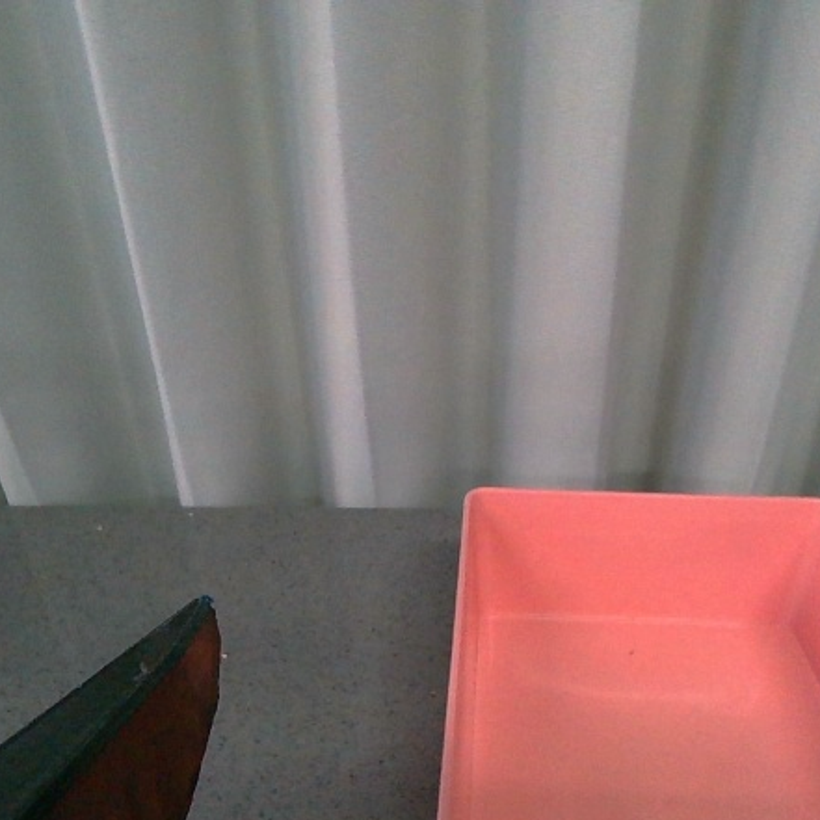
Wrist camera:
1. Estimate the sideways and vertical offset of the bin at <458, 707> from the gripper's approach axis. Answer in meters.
0.007 m left, 0.214 m down
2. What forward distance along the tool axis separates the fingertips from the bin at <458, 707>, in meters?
0.172 m
